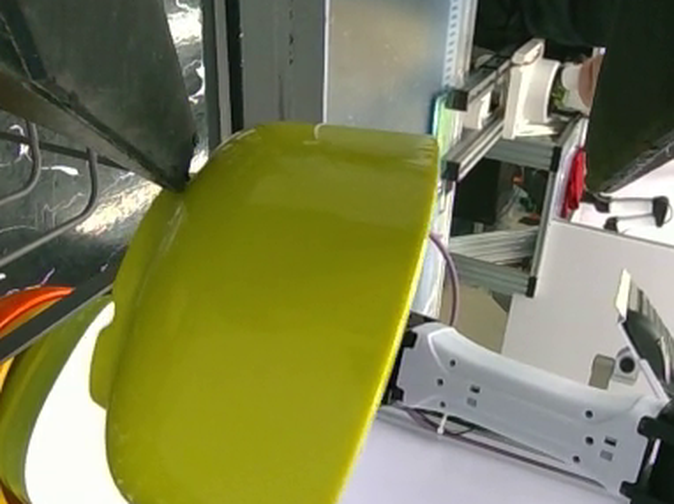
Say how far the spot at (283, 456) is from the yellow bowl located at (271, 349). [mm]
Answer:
Roughly 18 mm
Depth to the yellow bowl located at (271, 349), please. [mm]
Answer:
Roughly 117 mm
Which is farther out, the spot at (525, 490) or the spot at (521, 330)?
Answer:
The spot at (521, 330)
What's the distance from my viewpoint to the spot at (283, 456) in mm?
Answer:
Roughly 116 mm
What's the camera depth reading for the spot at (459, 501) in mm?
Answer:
Roughly 839 mm
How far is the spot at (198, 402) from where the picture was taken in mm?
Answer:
Roughly 120 mm
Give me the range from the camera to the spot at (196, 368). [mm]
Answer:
Roughly 120 mm
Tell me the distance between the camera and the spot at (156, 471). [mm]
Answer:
Roughly 126 mm
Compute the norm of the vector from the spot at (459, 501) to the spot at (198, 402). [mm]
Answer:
Roughly 793 mm
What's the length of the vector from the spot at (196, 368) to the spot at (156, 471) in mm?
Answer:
Roughly 22 mm
